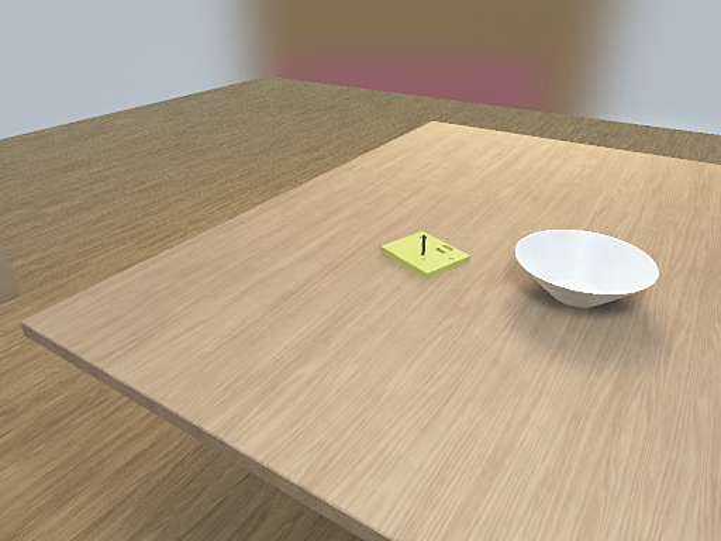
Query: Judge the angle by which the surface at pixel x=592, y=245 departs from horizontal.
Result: 46 deg
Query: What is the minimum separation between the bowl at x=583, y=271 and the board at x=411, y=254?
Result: 10.5 cm
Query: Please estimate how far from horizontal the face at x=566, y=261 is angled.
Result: 44 deg
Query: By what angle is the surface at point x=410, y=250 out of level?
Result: 0 deg
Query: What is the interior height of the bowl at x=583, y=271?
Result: 6.5 cm
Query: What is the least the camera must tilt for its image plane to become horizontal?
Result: 60 deg
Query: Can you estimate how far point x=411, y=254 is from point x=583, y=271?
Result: 30.6 cm
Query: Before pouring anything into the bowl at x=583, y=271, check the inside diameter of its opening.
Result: 21.3 cm
